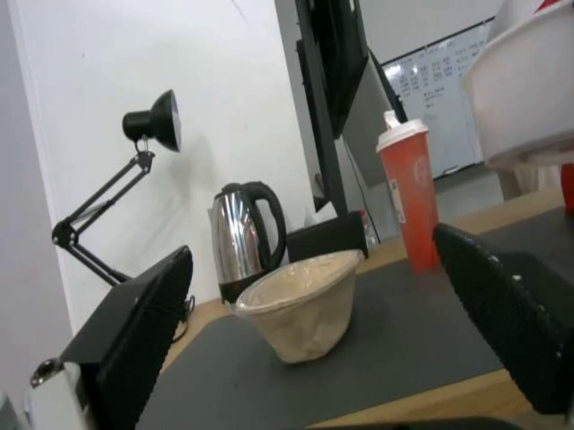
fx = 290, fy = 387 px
**Question:** How far is the kettle from me, looking through this camera (cm)? Tell me briefly.
**Answer:** The depth is 76.4 cm.

**Question:** How far is the bowl near [299, 305] from me, looking through this camera (cm)? Tell me briefly.
**Answer:** The depth is 28.4 cm.

**Question:** How far is the cup from me, looking through this camera (cm)? Tell me briefly.
**Answer:** The depth is 47.4 cm.

